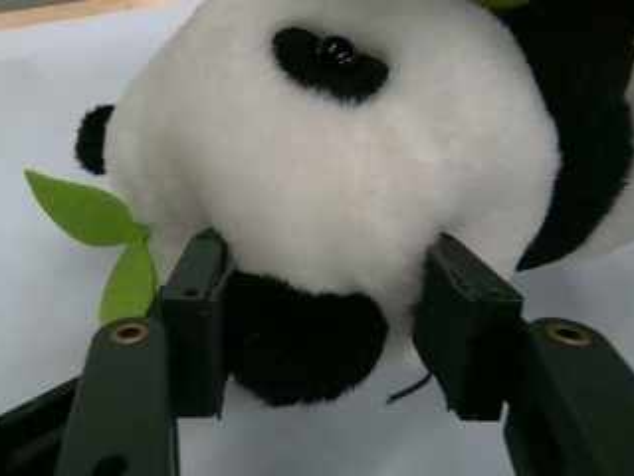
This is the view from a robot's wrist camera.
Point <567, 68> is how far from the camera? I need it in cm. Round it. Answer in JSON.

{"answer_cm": 11}

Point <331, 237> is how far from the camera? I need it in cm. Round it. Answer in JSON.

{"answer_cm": 10}

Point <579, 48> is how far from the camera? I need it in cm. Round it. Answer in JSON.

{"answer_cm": 11}

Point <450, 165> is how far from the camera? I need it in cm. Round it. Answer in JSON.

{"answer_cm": 10}

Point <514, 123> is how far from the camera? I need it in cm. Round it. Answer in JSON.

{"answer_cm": 10}

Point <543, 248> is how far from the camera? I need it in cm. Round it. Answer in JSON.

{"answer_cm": 13}

